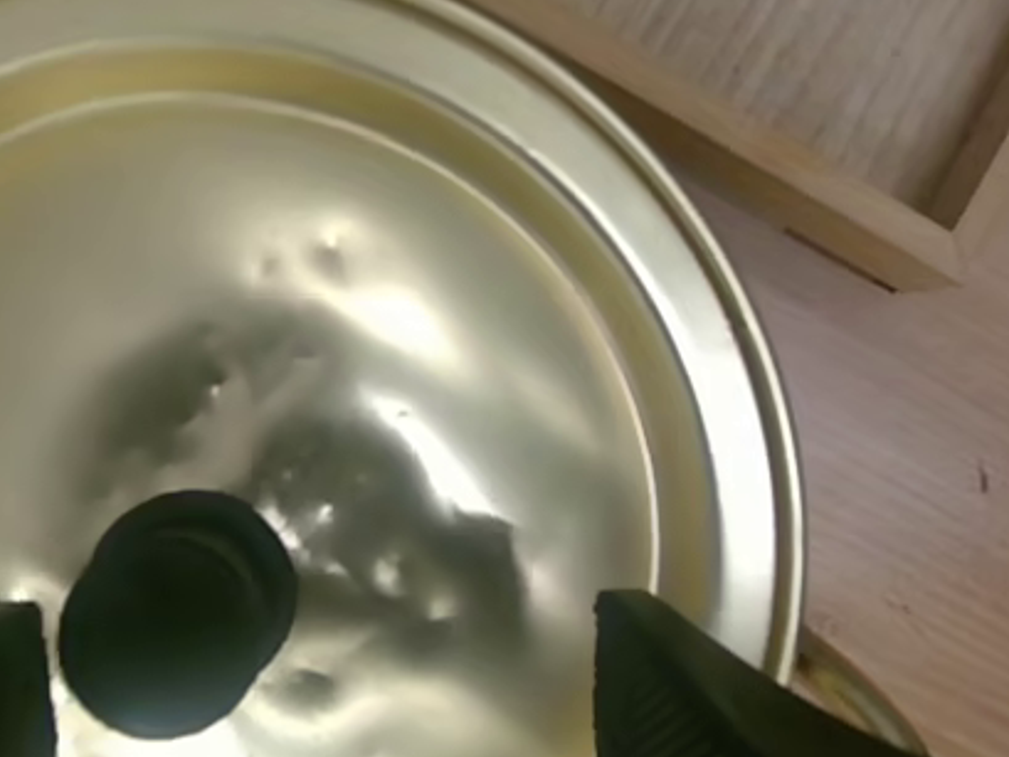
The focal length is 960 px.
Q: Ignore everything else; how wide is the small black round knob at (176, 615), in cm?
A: Looks like 2.3 centimeters.
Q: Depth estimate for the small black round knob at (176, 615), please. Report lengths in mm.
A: It's about 107 millimeters away.
